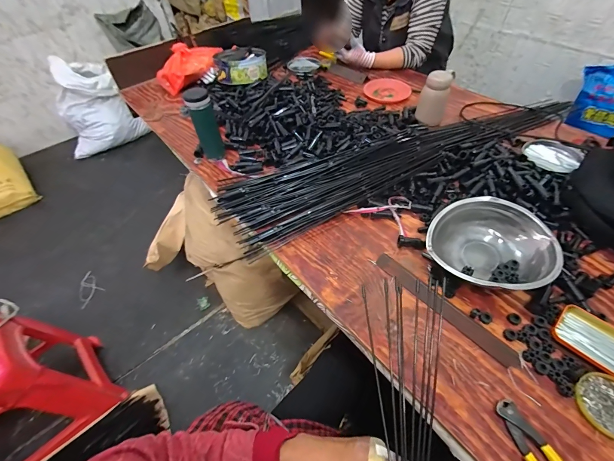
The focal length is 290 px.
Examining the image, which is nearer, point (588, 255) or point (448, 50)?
point (588, 255)

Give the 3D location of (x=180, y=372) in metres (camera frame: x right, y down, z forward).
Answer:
(-0.544, 0.609, 1.249)

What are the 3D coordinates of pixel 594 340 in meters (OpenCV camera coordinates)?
(0.491, 0.188, 0.499)

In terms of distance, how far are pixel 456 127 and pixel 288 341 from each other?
1.045 metres

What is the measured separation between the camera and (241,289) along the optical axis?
3.923ft

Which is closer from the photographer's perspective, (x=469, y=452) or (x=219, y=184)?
(x=469, y=452)

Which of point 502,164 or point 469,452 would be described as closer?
point 469,452

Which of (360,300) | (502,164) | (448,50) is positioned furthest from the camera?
(448,50)

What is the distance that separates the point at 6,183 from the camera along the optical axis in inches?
79.41

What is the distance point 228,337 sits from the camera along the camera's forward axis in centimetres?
132.1

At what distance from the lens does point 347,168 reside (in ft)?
2.364

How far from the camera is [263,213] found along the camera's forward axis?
67.4 centimetres

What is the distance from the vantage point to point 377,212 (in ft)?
2.184

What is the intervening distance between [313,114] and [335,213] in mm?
384

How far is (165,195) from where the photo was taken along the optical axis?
6.329 ft

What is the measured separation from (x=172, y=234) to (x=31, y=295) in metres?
0.826

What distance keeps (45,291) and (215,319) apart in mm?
939

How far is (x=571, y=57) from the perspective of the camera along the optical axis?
1.477 metres

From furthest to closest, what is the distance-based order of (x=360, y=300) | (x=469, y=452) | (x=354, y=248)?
(x=354, y=248) > (x=360, y=300) > (x=469, y=452)

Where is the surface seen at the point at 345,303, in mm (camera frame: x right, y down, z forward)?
(71, 136, 545)

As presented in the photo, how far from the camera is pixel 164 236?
1394 mm

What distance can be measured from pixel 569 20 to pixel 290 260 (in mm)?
1875

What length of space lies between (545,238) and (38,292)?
2089 mm
